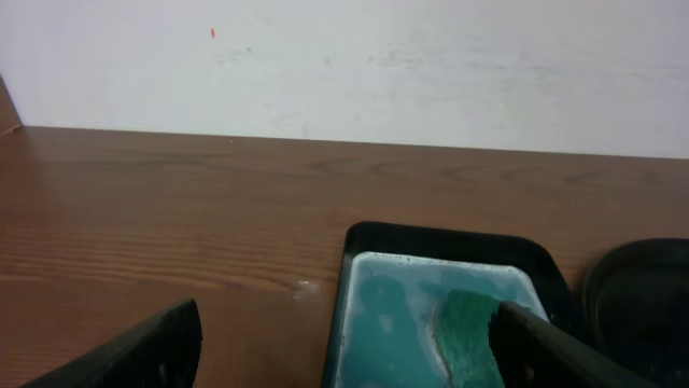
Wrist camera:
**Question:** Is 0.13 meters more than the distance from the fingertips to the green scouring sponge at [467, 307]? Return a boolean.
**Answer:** false

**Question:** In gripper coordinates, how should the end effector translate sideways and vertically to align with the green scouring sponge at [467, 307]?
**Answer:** 0.092 meters right, then 0.123 meters down

